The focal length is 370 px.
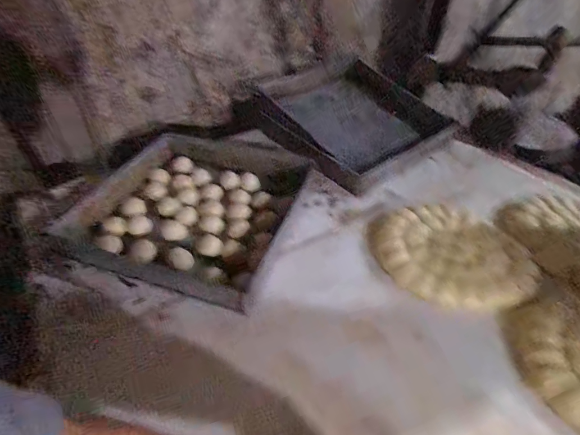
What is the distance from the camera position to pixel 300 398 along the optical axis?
1.754 feet

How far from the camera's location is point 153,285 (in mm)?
662

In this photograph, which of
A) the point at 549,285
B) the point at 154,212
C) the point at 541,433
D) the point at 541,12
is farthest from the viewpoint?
the point at 541,12

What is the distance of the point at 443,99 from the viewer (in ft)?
3.576

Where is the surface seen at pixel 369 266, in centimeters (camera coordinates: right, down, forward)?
(15.1, 9.2, 69.3)

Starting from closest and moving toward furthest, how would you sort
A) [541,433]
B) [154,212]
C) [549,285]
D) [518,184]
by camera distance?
[541,433]
[549,285]
[154,212]
[518,184]

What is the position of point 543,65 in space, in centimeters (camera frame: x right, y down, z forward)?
(69.1, -41.4, 99.5)

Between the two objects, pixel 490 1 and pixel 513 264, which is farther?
pixel 490 1

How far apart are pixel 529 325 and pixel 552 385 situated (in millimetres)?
91

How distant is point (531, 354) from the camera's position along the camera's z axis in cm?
55.3

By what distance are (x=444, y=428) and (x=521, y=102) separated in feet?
3.026

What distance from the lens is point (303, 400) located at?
532 mm

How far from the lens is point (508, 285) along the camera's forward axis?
0.653m

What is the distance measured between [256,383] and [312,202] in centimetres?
42.8

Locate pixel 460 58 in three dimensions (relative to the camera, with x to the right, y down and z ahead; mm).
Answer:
(498, -465, 1067)

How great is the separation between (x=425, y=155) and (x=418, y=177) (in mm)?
77

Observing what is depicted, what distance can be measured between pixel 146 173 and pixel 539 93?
3.511ft

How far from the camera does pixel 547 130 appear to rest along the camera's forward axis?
1020 mm

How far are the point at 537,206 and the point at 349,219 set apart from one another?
1.301 feet

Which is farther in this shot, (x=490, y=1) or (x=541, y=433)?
(x=490, y=1)

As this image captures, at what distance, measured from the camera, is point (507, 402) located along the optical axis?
52.6cm

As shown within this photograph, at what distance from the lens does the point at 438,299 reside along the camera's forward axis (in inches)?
24.74

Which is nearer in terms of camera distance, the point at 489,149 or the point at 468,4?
the point at 489,149
